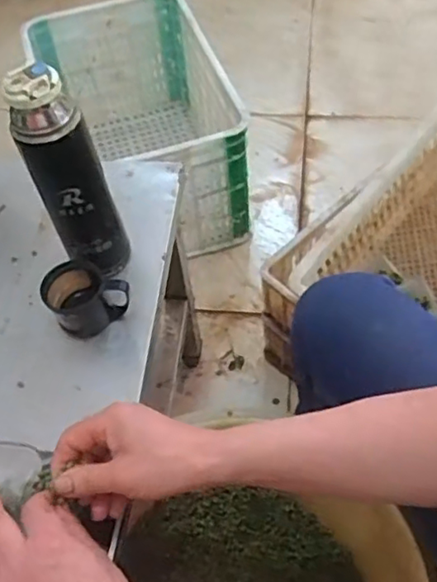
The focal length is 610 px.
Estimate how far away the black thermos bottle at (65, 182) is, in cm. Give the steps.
Edges: (19, 66), (115, 275)
Physical span ≈ 22.6 cm
Span in pixels = √((115 − 19)² + (275 − 66)²) = 230 px
Depth = focal length × physical span ÷ span in pixels = 610 × 22.6 ÷ 230 = 59.9 cm
